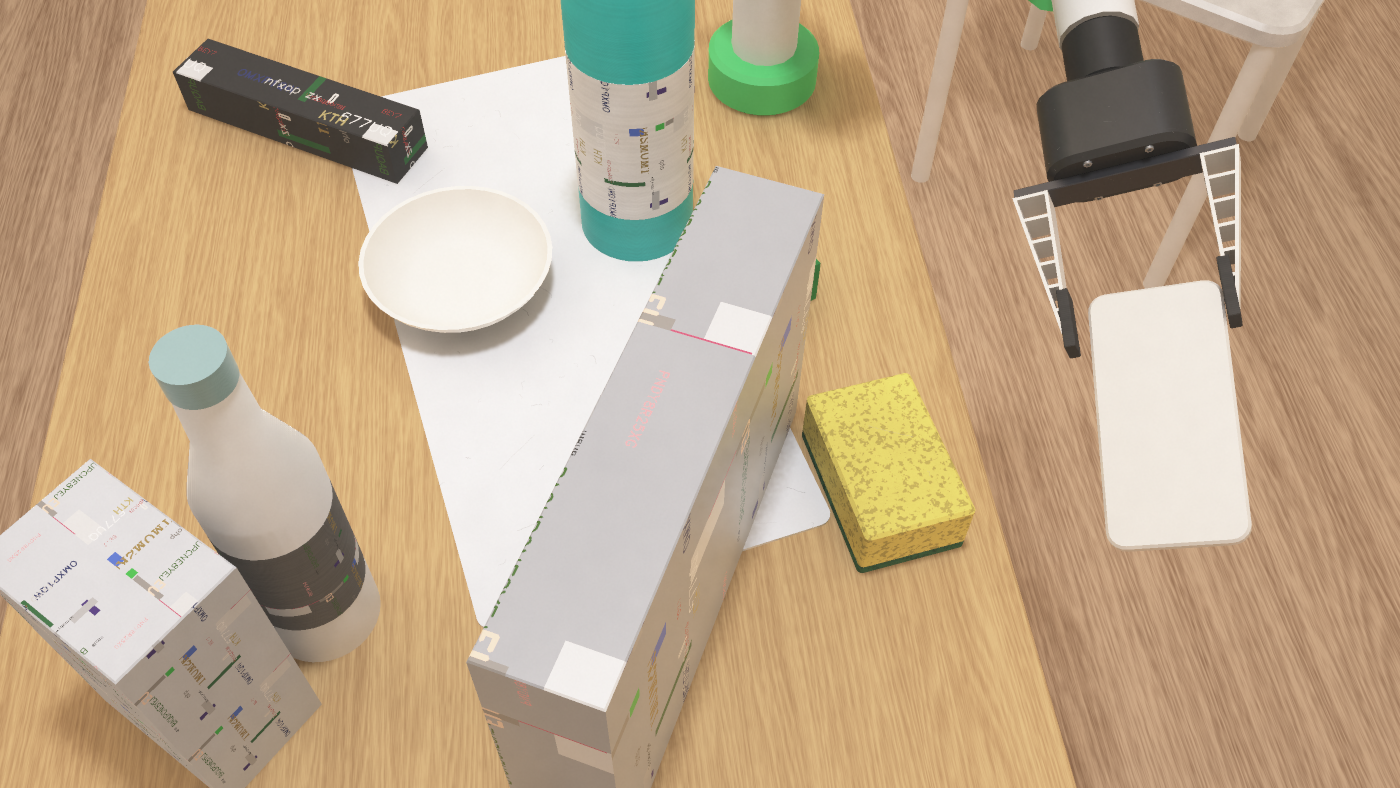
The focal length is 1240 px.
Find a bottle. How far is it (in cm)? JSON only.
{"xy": [266, 501], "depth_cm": 54.3}
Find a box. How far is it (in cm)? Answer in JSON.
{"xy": [302, 110], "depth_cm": 85.4}
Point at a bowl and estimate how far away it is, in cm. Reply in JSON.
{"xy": [455, 258], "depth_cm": 82.0}
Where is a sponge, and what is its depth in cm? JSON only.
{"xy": [886, 472], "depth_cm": 68.7}
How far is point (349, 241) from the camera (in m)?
0.84
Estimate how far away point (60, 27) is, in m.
2.09
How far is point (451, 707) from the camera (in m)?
0.65
